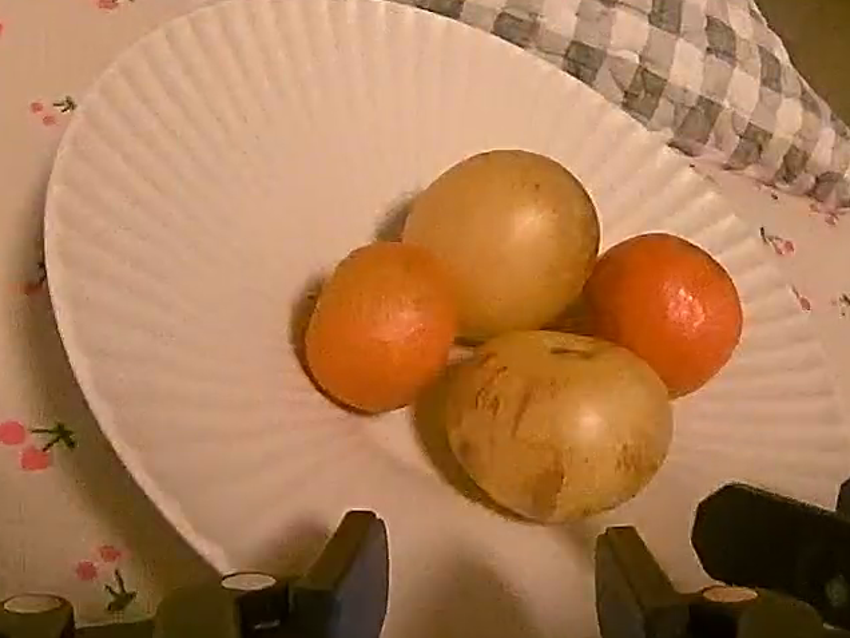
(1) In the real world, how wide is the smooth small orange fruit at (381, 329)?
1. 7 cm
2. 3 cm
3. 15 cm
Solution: 2
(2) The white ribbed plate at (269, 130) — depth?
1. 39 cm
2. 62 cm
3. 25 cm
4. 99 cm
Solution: 3
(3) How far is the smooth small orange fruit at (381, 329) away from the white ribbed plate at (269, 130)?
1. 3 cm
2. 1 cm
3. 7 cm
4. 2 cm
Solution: 3
